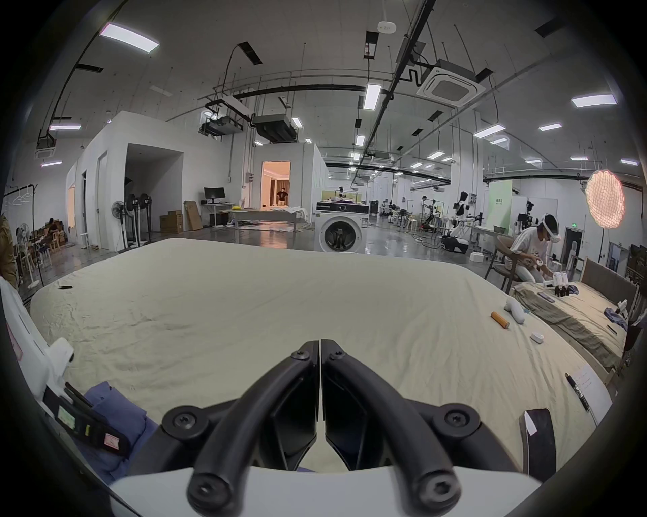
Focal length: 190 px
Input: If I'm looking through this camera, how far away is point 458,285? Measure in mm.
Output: Somewhere near 653 millimeters.
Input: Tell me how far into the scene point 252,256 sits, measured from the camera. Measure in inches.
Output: Depth: 34.4 inches.
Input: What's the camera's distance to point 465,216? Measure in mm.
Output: Approximately 3786 millimeters.
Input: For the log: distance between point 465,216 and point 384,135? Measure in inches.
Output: ~237.6 inches
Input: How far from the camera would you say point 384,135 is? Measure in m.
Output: It's roughly 7.483 meters from the lens.
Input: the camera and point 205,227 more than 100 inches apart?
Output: Yes
